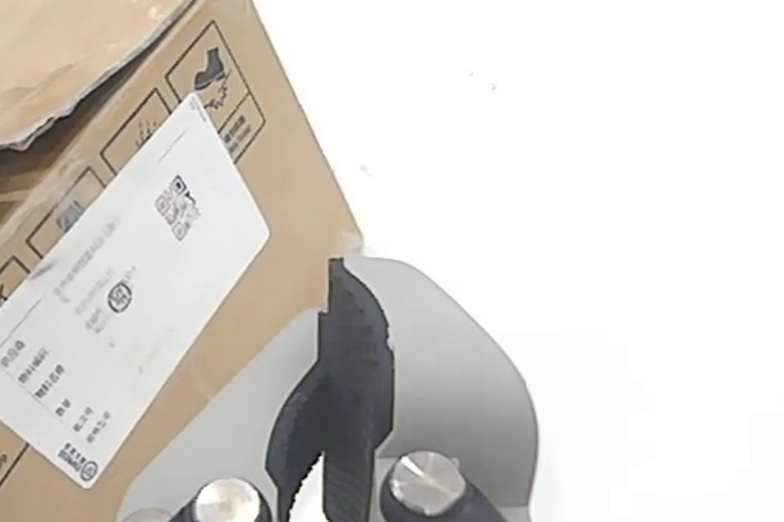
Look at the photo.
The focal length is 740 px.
Question: What's the depth to the white label at x=82, y=346?
Options: 33.9 cm | 49.1 cm | 23.4 cm
Answer: 23.4 cm

Question: length the white label at x=82, y=346 please
Options: 18.7 cm | 46.0 cm | 29.3 cm | 12.0 cm
Answer: 12.0 cm

